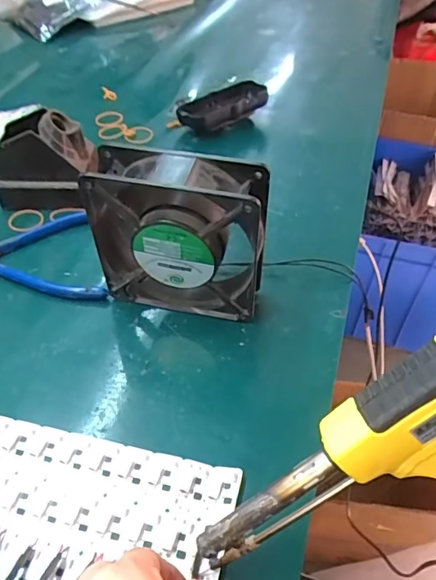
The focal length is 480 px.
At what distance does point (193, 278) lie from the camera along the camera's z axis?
0.357m

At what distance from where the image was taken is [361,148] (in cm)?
59.5

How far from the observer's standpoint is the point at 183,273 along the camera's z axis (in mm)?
355

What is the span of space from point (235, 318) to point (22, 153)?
257mm

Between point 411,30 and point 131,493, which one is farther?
point 411,30

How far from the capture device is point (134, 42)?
93.9 centimetres

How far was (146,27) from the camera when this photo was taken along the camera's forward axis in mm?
909

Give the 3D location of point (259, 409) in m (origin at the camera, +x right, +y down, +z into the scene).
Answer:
(0.028, 0.082, 0.322)

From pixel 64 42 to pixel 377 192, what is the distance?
2.880 feet

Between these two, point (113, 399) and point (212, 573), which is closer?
point (212, 573)

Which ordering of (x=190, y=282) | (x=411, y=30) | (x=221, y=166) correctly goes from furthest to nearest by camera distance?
(x=411, y=30), (x=190, y=282), (x=221, y=166)

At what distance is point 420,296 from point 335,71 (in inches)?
26.86

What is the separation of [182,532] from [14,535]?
9.5 cm

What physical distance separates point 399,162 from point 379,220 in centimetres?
41.9

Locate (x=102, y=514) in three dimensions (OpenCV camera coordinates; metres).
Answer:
(-0.067, 0.131, 0.268)

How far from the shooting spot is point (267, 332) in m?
0.378

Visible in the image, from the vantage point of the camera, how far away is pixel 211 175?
0.321 metres

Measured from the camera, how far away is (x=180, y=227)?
326 mm

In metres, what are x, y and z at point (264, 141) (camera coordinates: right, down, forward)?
(0.056, -0.176, 0.610)

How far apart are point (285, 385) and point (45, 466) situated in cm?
16.8

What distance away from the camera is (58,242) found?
0.455 metres

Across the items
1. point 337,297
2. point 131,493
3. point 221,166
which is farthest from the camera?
point 337,297
